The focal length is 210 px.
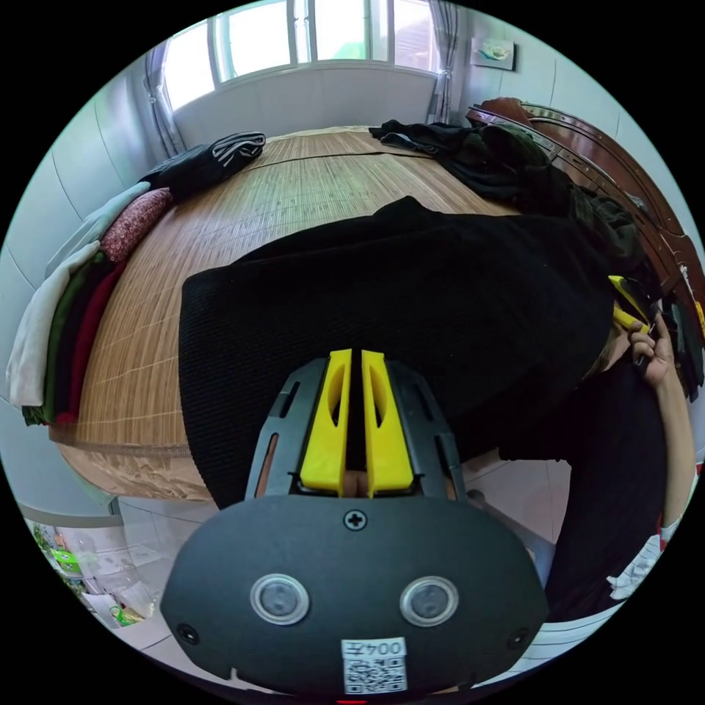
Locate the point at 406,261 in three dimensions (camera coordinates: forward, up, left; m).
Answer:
(0.232, 0.119, -0.062)

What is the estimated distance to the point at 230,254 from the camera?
1.002 feet

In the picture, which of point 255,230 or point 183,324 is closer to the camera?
point 183,324

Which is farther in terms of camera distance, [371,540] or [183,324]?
[183,324]

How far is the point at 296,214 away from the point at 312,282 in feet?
0.836

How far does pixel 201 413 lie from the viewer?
0.556 ft

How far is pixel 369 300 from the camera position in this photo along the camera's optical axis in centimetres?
21.2

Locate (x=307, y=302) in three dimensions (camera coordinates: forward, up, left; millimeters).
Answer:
(213, 60, 51)

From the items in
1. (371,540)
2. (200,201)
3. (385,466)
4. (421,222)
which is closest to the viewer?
(371,540)

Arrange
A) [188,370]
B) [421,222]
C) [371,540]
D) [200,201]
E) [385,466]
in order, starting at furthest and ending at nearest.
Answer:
[200,201], [421,222], [188,370], [385,466], [371,540]

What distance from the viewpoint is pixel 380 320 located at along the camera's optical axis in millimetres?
202

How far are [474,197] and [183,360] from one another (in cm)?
73.9

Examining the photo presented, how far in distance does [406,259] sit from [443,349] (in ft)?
0.404

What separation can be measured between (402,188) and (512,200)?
0.382 metres

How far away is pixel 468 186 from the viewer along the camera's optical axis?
45.4cm

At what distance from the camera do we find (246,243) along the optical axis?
1.038ft

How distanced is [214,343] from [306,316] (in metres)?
0.107

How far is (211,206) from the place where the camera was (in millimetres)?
413

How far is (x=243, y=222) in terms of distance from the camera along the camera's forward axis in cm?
35.2

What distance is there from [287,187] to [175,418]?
0.567 meters

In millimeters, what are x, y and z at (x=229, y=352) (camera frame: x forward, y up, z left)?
(193, 8, 130)

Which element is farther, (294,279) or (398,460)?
(294,279)

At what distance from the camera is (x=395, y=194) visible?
0.387 metres
